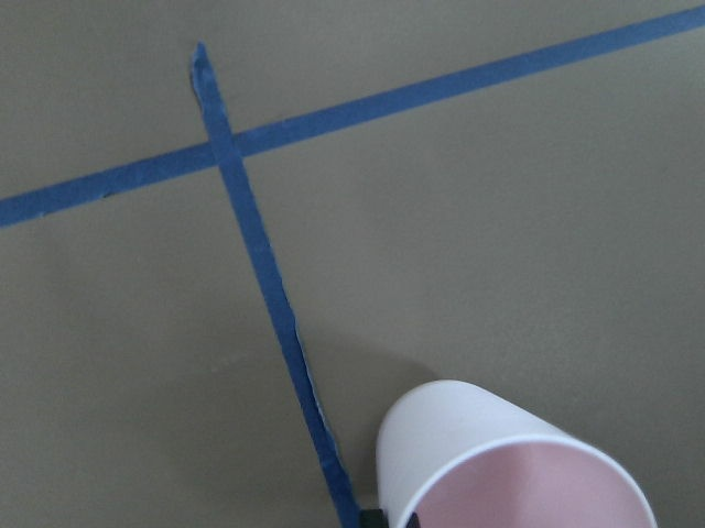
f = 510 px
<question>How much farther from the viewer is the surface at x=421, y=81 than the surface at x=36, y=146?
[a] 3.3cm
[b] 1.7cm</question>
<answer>a</answer>
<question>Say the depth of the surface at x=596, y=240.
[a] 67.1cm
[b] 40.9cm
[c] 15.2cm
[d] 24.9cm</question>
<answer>d</answer>
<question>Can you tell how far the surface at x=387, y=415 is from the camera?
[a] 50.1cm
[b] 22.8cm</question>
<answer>b</answer>
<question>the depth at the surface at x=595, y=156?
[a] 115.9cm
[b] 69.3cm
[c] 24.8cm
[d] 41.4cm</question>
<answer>c</answer>
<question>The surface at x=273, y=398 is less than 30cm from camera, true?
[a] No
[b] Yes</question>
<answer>b</answer>
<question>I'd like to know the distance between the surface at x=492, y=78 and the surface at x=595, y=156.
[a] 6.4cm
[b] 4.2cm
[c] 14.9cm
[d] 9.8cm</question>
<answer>a</answer>
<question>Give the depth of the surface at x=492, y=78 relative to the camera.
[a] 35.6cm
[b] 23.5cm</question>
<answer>b</answer>
